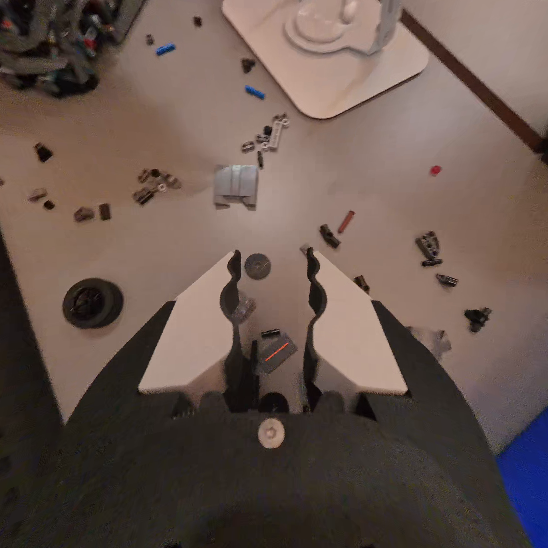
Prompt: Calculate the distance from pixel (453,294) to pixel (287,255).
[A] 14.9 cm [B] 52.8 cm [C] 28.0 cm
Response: A

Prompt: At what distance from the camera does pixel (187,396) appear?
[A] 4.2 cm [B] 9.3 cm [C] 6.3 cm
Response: C

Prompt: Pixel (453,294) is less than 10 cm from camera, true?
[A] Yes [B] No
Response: B

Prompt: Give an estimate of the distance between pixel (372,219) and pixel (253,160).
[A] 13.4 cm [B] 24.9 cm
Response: A

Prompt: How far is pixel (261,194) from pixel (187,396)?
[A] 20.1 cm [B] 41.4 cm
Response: A

